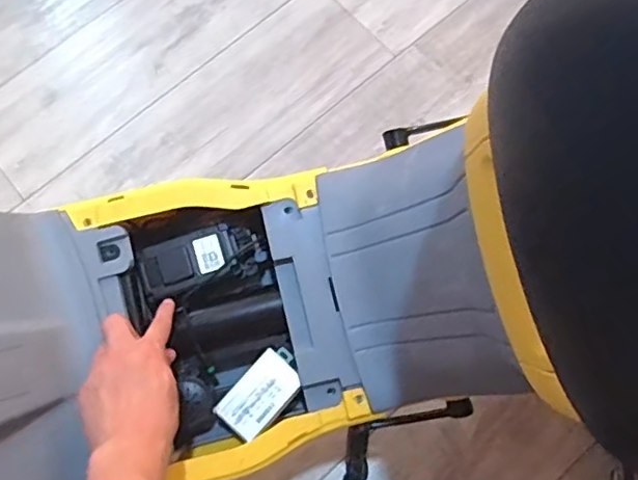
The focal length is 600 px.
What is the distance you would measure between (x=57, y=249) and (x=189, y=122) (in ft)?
1.316

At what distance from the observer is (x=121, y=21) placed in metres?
0.990

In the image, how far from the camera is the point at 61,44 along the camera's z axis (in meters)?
0.978

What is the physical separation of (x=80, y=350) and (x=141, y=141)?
45.8 centimetres

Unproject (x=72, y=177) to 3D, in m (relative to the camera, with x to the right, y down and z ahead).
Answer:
(-0.370, -0.094, 0.898)

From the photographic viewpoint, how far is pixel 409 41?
969mm

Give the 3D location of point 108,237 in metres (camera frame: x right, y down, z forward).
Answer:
(-0.207, -0.003, 0.589)

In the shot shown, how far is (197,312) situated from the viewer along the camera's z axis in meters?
0.604

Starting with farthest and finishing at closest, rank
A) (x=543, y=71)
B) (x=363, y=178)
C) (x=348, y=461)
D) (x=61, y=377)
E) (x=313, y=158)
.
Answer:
(x=313, y=158)
(x=348, y=461)
(x=363, y=178)
(x=61, y=377)
(x=543, y=71)

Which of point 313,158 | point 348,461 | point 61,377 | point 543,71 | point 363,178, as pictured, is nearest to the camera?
point 543,71

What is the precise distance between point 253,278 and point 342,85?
43.0 centimetres

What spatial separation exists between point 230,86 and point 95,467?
621mm

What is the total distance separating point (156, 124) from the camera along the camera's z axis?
921 millimetres

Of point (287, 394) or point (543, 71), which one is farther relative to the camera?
point (287, 394)

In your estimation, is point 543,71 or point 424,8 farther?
point 424,8

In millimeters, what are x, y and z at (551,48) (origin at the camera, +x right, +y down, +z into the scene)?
(94, -78, 246)

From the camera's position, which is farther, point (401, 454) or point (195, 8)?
point (195, 8)

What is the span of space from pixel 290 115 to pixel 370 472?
20.45 inches

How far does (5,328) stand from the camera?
493 millimetres

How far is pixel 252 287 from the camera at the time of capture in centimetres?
63.3

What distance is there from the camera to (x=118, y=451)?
450 mm

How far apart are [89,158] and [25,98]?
166mm

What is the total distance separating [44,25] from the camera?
38.79 inches
